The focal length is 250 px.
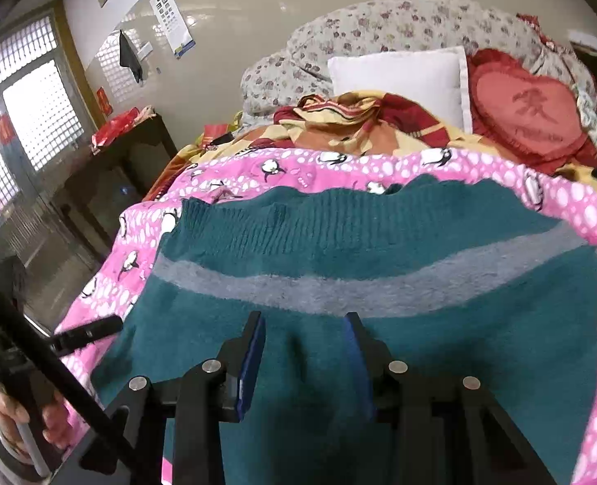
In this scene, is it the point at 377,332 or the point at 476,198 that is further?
the point at 476,198

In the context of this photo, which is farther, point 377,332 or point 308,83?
point 308,83

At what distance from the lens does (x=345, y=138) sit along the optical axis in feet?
1.81

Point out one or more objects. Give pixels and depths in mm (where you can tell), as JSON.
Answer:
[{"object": "blanket", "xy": [554, 200]}, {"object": "rumpled red-and-yellow sheet", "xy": [348, 122], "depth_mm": 529}, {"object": "red heart cushion", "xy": [529, 105]}, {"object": "dark cabinet", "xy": [118, 171], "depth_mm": 1865}, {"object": "white pillow", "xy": [398, 77], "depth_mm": 509}]

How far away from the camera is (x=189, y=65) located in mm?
1093

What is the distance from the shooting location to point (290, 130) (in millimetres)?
598

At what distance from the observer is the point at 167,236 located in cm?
26.9

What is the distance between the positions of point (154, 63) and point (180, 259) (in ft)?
5.52

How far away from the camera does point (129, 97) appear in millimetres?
1368

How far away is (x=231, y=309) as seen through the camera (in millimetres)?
168

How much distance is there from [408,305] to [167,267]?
0.729ft

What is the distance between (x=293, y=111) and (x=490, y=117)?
20.92 inches

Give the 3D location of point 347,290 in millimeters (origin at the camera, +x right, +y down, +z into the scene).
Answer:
(29, 28, 147)

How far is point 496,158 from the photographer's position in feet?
0.87

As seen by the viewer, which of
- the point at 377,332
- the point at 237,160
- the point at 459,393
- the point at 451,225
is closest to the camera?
the point at 459,393

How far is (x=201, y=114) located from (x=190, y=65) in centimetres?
34.0

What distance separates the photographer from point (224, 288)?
185mm

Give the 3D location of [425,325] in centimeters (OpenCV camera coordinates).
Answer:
(6.4, 4.1, 11.1)
